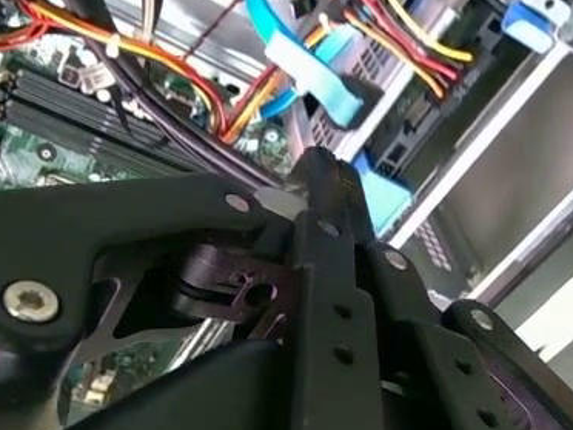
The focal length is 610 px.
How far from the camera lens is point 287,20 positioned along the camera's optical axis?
34.5 centimetres

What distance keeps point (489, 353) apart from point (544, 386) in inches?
0.43

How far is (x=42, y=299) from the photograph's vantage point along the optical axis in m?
0.072

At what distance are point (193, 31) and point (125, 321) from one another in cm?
27.1

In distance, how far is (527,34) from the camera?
195 millimetres

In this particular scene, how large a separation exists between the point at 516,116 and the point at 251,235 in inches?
9.13

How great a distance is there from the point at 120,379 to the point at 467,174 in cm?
29.7

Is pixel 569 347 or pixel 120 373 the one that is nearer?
pixel 120 373

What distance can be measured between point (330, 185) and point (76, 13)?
5.82 inches

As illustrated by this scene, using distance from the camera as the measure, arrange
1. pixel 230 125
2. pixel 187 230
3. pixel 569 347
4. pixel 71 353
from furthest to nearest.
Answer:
pixel 569 347 > pixel 230 125 > pixel 187 230 > pixel 71 353

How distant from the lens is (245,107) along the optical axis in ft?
0.980

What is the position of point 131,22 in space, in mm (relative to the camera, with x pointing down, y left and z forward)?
(-107, 86, 337)

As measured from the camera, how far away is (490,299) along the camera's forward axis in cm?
25.5

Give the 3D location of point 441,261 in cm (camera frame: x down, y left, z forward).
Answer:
(2.2, -7.4, 29.4)

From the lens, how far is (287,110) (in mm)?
317

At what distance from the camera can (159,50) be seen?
0.252 metres

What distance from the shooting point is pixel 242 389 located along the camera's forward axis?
8.0 cm

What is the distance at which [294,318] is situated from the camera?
0.090m

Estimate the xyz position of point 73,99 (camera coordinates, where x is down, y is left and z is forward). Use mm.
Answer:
(-64, 119, 338)

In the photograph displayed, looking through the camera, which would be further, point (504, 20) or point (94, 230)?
point (504, 20)

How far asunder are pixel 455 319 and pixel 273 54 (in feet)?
0.291

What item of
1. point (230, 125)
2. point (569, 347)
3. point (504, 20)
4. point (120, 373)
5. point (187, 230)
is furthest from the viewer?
point (569, 347)

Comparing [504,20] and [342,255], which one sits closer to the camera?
[342,255]
